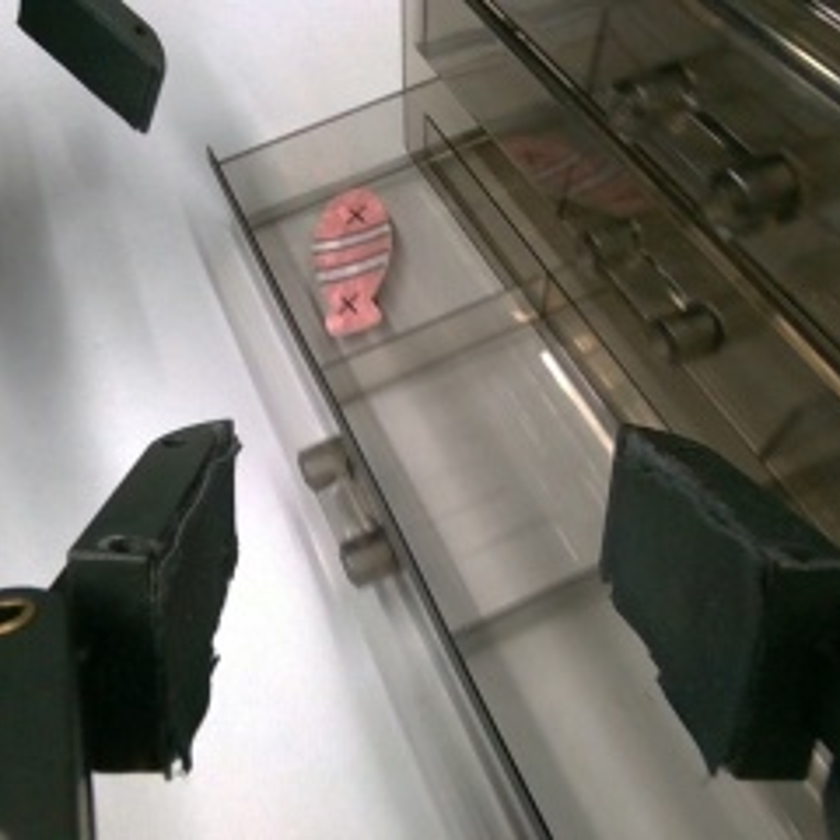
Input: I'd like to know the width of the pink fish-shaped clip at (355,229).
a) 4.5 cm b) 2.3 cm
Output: b)
